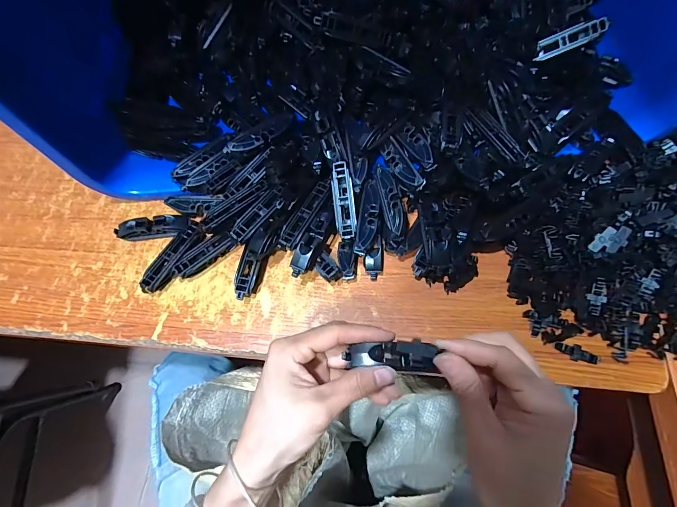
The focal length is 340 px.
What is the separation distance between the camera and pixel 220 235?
0.345m

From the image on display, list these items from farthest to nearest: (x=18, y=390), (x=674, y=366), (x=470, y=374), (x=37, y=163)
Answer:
(x=18, y=390), (x=37, y=163), (x=674, y=366), (x=470, y=374)

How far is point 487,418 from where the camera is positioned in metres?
0.198

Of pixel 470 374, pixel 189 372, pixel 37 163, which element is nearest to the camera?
pixel 470 374

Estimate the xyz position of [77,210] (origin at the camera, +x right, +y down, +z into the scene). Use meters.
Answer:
(-0.293, -0.049, 0.384)

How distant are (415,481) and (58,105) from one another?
0.559 metres

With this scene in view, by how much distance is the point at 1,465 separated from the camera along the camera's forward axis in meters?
0.582

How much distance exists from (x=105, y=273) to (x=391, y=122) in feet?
1.075

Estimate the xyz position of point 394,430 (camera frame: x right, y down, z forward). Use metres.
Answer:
(0.088, 0.280, 0.538)

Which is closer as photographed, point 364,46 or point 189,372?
point 364,46

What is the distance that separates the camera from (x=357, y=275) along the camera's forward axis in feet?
1.114

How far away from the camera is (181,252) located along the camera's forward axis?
1.117ft

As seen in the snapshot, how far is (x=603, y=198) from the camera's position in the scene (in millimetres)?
317

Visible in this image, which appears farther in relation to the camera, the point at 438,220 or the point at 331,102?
the point at 331,102

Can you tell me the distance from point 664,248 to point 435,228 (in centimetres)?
19.3

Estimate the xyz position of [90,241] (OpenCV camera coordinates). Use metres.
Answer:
(-0.268, -0.013, 0.367)

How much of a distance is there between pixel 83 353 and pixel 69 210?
2.344 ft

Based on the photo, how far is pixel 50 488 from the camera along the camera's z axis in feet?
2.527

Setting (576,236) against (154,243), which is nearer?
(576,236)

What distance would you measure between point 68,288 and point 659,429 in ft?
1.870

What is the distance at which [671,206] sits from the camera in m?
0.305

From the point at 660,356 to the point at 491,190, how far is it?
0.662ft

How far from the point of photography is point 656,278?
11.89 inches
